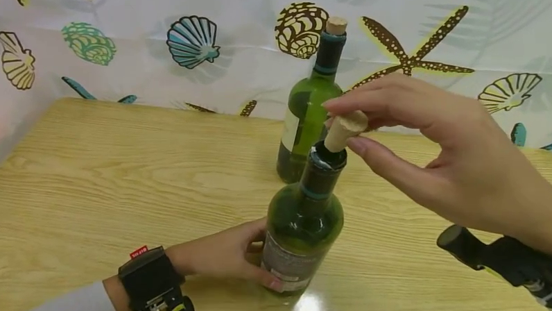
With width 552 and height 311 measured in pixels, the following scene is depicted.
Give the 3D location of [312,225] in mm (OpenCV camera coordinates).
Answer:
(34, 71, 334)

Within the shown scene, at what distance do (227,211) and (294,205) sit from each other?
0.249m

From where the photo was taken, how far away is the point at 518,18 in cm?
47.1

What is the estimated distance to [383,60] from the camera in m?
0.527

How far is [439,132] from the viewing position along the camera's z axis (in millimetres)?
191

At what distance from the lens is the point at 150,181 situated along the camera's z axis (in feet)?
1.880

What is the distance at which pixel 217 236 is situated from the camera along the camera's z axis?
407 mm

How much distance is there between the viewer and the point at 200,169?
1.961 ft

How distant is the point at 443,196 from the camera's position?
0.661 ft

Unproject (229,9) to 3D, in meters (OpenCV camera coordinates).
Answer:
(-0.067, -0.235, 0.483)

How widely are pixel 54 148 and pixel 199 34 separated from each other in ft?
1.109

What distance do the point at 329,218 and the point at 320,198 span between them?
48mm

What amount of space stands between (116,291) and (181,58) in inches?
15.09

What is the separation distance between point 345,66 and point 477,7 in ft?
0.634

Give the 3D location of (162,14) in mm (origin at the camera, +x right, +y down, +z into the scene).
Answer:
(-171, -235, 501)

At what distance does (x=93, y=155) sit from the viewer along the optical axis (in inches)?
23.49

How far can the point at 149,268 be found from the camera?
1.500ft

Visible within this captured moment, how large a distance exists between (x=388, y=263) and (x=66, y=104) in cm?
65.2
